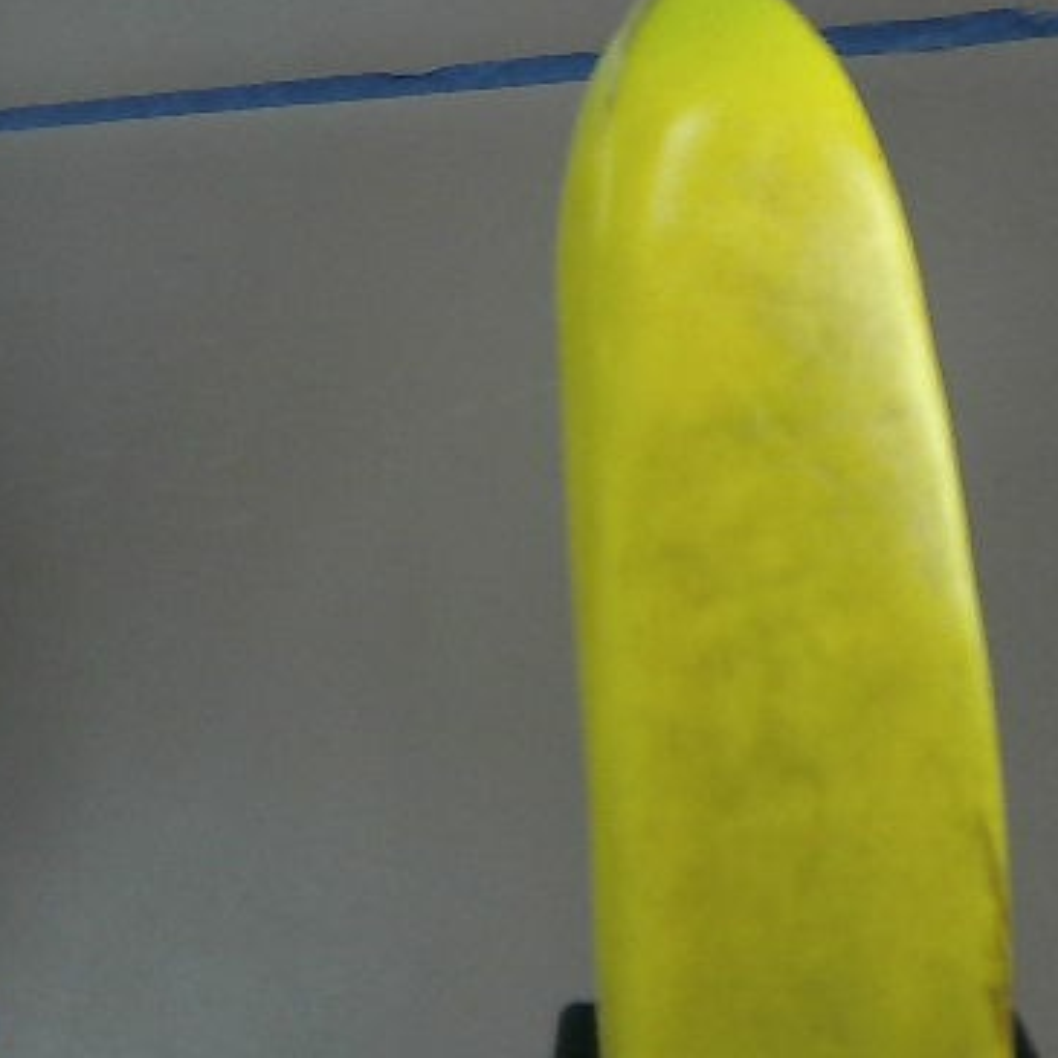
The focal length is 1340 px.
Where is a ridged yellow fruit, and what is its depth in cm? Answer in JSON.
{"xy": [801, 900], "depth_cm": 10.8}
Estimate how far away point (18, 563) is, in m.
0.590
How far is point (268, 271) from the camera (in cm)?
52.8
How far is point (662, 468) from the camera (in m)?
0.117
